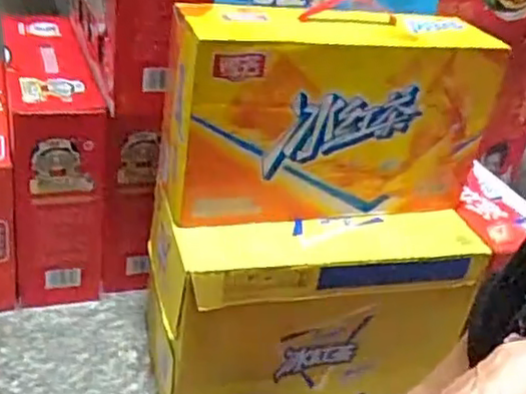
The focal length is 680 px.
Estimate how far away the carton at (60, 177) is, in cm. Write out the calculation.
Edges: (48, 15), (65, 304)
Real size ≈ 43.2 cm
Apparent size = √((65 - 48)² + (304 - 15)²) = 289 px
Distance from the camera = focal length × real size / apparent size = 680 × 43.2 / 289 = 101.6 cm
